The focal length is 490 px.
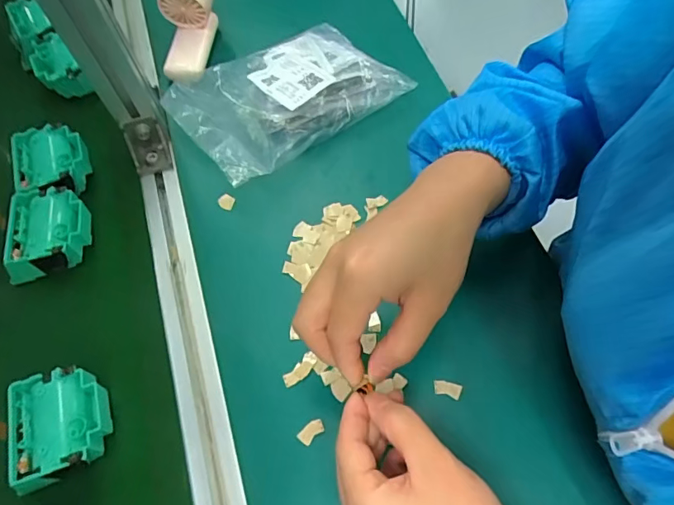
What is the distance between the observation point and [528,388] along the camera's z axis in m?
0.415

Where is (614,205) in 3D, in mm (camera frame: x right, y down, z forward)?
(149, -26, 263)

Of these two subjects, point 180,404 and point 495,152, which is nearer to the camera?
point 495,152

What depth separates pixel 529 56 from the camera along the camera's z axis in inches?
15.63

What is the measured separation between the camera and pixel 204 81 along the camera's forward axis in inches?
19.53

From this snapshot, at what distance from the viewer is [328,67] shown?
49.0 centimetres

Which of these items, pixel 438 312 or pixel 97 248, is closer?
pixel 438 312

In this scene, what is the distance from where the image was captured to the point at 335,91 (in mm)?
488

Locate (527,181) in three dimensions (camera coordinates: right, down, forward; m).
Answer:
(0.122, -0.046, 0.312)

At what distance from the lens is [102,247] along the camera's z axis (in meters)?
0.469

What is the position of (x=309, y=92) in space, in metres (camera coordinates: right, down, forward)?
(-0.027, -0.157, 0.476)

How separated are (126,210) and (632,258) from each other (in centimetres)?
43.3

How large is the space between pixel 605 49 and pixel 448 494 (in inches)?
10.38

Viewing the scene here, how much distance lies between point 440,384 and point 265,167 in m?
0.244

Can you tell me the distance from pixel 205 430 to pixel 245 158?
0.241m

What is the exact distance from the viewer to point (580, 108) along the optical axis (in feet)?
1.024

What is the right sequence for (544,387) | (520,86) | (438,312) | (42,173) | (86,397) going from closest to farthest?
1. (438,312)
2. (520,86)
3. (86,397)
4. (544,387)
5. (42,173)

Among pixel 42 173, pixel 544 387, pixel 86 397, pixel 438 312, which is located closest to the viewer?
pixel 438 312

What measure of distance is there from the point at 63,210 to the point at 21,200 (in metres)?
0.044

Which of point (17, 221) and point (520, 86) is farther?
point (17, 221)

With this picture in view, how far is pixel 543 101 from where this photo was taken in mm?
317

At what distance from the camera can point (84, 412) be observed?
362 millimetres

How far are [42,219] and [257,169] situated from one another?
0.649 feet
